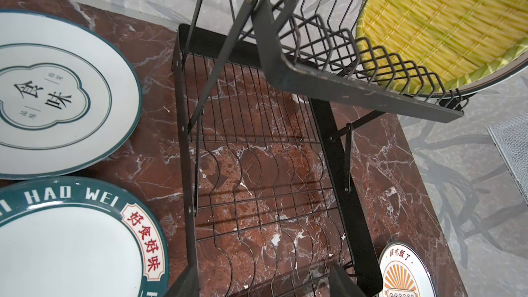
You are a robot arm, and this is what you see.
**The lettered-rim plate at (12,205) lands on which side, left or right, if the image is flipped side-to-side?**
Right.

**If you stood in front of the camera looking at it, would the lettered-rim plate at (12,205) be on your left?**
No.

